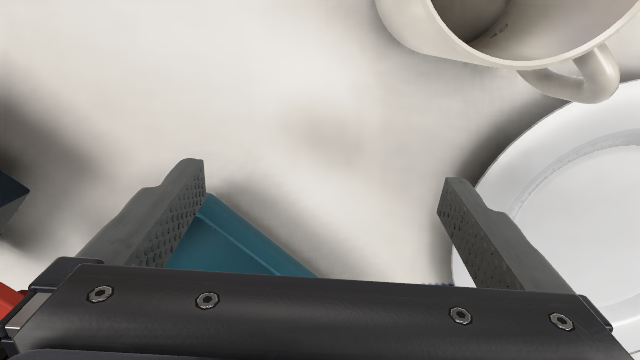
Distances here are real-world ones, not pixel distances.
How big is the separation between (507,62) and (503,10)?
0.100 meters

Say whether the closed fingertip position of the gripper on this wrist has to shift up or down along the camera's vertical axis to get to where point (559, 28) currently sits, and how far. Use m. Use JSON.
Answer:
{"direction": "up", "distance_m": 0.064}

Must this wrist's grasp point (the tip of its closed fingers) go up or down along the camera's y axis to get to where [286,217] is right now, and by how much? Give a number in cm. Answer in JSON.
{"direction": "down", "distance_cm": 2.4}

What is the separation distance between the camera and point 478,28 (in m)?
0.198

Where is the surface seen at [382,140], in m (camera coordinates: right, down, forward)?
(0.041, -0.026, 0.228)

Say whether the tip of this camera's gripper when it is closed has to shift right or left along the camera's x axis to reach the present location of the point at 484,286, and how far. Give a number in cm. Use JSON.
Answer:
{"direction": "right", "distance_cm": 5.5}

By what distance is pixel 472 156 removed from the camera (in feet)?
0.761

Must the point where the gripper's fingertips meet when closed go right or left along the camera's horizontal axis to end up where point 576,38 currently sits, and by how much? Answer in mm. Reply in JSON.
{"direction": "right", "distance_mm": 90}

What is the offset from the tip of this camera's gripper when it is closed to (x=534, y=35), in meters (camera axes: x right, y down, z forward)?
(0.091, -0.066, -0.012)

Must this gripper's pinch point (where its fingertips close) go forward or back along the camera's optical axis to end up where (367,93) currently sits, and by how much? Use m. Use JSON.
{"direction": "forward", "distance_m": 0.053}

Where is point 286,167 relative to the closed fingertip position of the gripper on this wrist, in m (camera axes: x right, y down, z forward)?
(-0.024, -0.012, 0.071)

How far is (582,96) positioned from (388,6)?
94 mm

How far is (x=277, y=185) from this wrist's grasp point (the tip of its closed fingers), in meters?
0.082

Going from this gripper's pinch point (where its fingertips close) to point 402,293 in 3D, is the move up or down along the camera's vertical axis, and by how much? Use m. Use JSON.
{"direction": "down", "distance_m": 0.021}

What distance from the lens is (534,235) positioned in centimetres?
24.8

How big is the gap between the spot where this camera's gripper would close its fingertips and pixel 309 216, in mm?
88

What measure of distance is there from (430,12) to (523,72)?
0.331 feet

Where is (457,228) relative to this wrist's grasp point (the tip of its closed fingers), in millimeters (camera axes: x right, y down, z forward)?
(54, 17, -21)

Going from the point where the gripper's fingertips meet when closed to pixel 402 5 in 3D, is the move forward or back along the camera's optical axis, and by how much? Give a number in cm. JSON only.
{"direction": "back", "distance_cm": 2.7}

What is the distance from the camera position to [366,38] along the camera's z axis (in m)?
0.205
